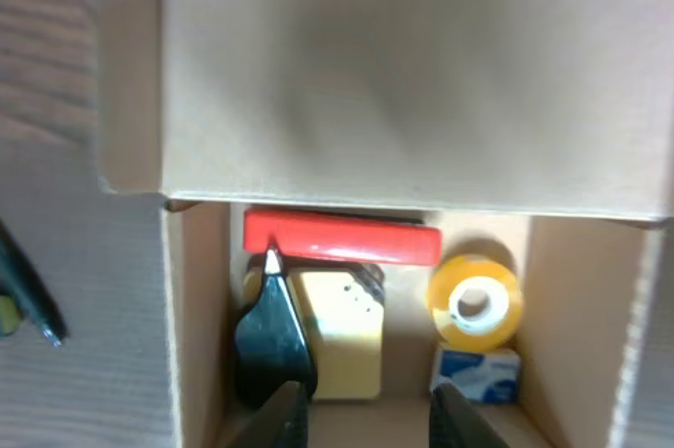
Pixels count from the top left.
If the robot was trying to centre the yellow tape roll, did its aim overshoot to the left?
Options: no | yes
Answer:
yes
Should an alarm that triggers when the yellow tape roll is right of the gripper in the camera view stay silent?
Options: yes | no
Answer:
no
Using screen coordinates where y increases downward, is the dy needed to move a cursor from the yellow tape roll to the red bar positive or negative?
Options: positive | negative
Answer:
negative
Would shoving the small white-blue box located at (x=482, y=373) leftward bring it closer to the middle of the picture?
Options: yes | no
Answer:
yes
